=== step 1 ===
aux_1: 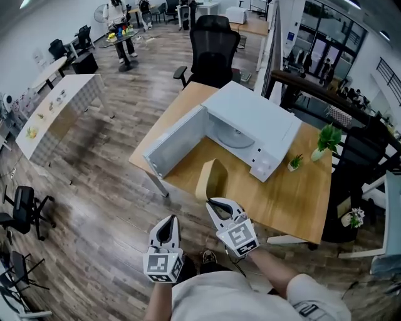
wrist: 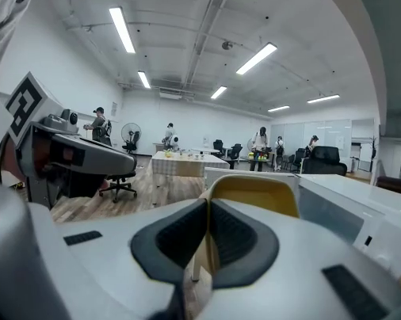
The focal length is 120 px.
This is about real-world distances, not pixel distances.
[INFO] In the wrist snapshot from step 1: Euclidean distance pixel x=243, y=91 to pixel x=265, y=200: 5.7 metres
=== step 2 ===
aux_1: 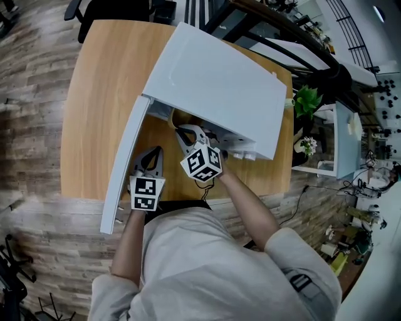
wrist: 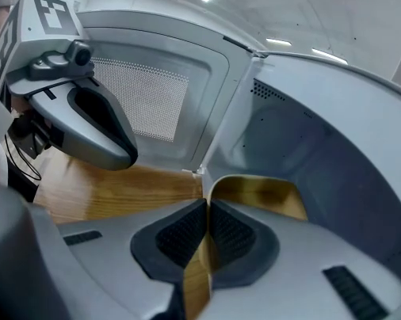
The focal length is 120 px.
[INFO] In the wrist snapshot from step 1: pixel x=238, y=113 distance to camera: 5.2 metres
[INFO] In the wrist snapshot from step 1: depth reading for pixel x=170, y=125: 4.1 metres
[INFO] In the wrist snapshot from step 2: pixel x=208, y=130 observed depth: 0.2 metres
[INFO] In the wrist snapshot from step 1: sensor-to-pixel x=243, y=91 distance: 4.6 metres
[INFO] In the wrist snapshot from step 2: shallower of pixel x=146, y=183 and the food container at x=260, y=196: The food container at x=260, y=196
